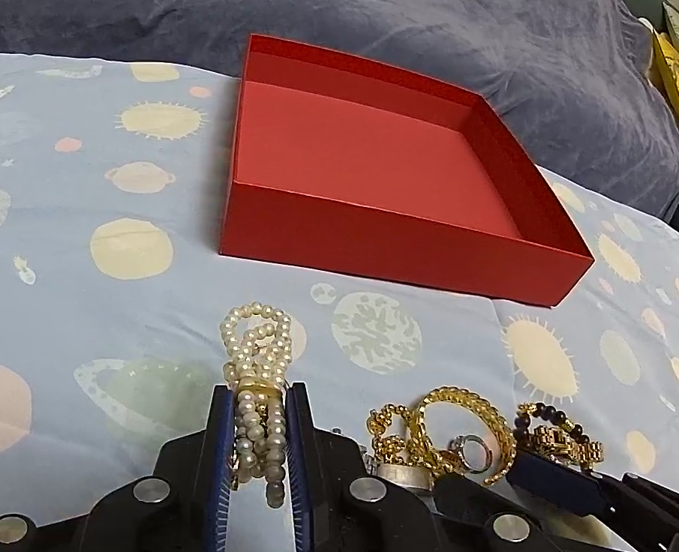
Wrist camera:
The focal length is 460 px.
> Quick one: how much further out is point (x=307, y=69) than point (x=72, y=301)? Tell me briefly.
About 20.9cm further away.
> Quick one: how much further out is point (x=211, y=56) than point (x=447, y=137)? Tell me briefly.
About 29.4cm further away.
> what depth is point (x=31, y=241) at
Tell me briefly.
Looks like 20.7cm.
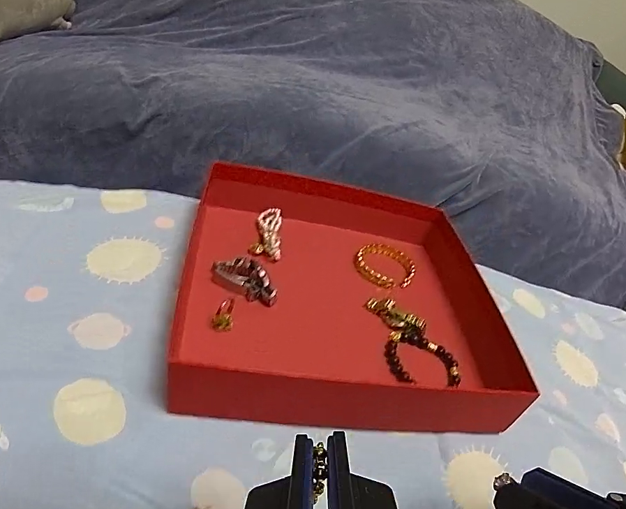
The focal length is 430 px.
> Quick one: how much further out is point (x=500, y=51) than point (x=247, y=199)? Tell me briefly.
About 80.7cm further away.
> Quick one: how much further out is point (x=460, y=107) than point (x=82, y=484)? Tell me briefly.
About 92.5cm further away.
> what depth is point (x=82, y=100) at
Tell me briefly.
Looks like 71.7cm.
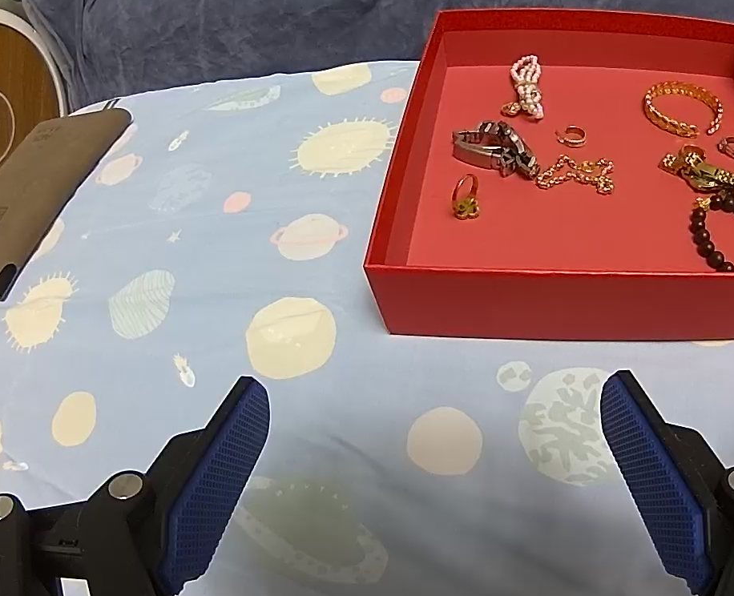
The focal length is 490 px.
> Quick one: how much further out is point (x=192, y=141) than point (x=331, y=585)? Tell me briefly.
About 19.0cm further away.
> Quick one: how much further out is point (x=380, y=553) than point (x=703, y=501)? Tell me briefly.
About 11.0cm further away.
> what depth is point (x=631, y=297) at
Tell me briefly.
Looks like 16.8cm.
